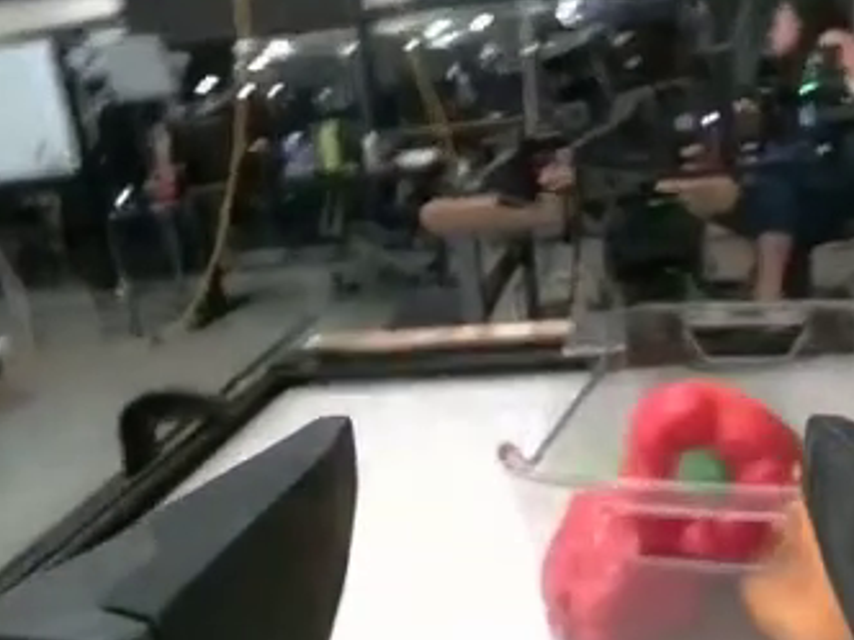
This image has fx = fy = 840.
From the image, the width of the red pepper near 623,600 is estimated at 2.3 inches.
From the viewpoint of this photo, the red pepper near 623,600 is 13.3 inches away.
